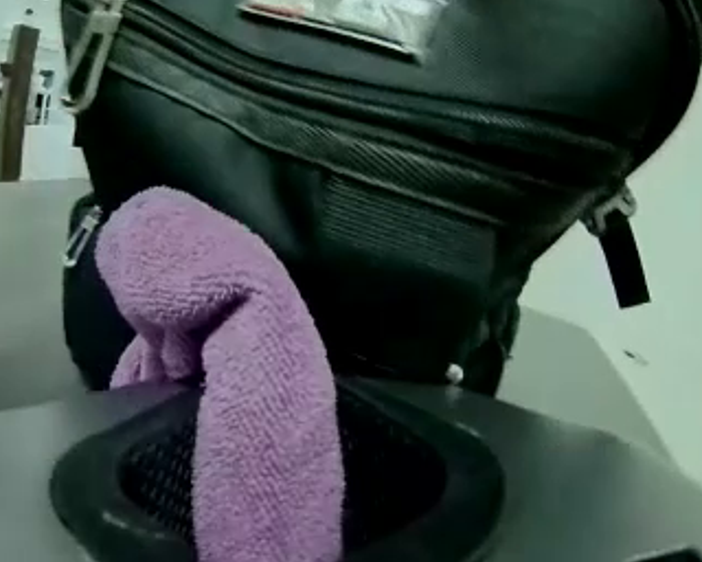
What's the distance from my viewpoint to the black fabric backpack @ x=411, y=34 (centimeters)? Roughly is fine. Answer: About 7 cm.
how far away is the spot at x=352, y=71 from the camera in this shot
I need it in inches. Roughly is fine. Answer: About 3 in.
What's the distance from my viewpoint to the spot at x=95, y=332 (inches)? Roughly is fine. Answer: About 7 in.
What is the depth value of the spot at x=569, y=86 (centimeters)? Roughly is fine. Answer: About 6 cm.
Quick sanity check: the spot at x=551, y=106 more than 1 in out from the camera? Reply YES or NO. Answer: YES.
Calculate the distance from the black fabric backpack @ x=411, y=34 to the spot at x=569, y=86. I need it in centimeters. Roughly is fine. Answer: About 4 cm.
